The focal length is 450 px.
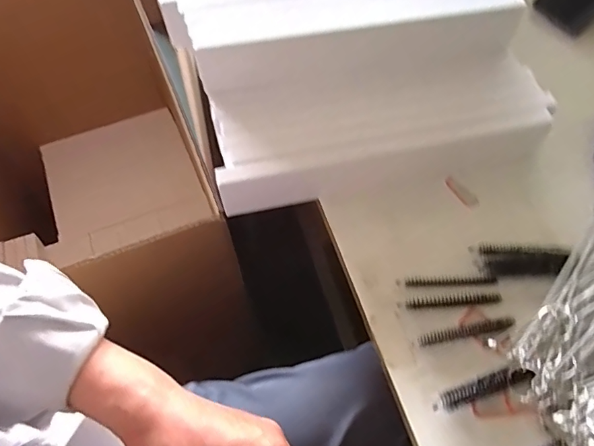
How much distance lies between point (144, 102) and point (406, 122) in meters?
0.814

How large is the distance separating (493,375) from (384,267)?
11.9 cm

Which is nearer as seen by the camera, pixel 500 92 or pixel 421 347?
pixel 421 347

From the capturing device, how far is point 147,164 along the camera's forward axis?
1.089 m

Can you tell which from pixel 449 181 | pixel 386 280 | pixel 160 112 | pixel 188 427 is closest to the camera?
pixel 188 427

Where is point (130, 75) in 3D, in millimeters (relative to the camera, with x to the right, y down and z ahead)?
(-369, -329, 1005)

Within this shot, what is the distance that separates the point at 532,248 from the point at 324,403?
223mm

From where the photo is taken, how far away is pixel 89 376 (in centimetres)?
27.0

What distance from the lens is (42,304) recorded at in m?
0.283

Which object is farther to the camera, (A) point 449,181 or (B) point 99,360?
(A) point 449,181

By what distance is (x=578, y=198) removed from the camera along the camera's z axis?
1.390 ft

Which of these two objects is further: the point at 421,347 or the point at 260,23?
the point at 260,23

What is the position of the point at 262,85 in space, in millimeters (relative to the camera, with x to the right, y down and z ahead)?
(-34, -133, 438)

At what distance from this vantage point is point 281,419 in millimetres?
385

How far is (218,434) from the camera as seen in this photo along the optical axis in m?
0.270

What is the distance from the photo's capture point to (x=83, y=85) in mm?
990

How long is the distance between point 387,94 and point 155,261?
12.32 inches

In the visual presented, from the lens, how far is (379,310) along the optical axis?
380 millimetres

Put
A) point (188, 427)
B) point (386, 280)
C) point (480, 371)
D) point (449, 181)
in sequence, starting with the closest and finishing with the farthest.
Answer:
point (188, 427) → point (480, 371) → point (386, 280) → point (449, 181)

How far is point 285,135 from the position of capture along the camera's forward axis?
1.356 feet

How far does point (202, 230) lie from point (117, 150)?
66.7 cm

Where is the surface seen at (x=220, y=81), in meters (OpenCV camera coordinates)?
(-0.072, -0.134, 0.429)

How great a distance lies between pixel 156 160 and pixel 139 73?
20.1 centimetres
